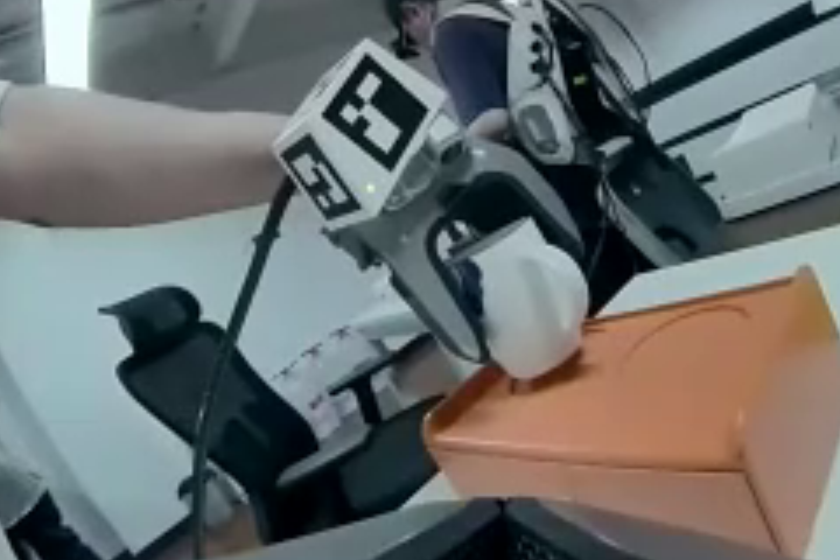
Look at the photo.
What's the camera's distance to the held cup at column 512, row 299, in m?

0.320 m from the camera.

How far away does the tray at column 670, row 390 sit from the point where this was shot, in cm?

Somewhere near 25.8 cm.

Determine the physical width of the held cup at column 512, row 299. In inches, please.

The held cup at column 512, row 299: about 2.5 in.

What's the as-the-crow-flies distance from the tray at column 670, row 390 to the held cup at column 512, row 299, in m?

I'd say 0.109 m.

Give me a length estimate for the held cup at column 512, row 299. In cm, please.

9.5 cm end to end.

